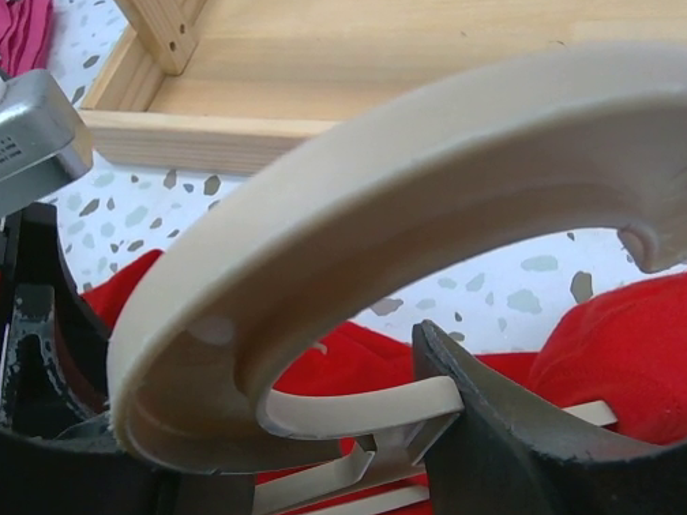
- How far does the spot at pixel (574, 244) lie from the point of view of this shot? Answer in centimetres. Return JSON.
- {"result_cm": 32.1}
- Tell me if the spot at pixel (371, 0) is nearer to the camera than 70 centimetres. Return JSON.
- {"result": true}
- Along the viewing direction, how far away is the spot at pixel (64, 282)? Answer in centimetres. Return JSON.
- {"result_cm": 21.0}
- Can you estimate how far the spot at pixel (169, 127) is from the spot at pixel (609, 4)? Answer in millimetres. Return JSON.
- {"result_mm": 333}
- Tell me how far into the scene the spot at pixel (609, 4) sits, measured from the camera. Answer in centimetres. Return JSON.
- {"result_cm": 39.2}
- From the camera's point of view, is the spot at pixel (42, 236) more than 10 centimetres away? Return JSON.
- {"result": true}
